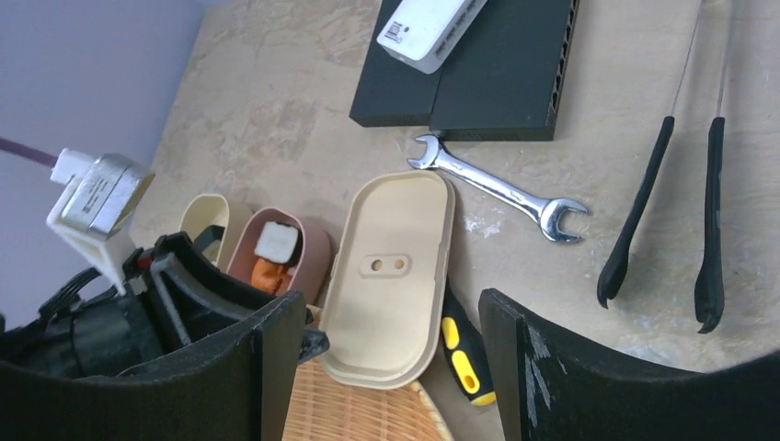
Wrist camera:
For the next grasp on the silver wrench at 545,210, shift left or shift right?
Right
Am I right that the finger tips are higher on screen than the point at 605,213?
No
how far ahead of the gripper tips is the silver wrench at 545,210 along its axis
126 millimeters
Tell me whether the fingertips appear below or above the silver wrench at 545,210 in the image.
Below
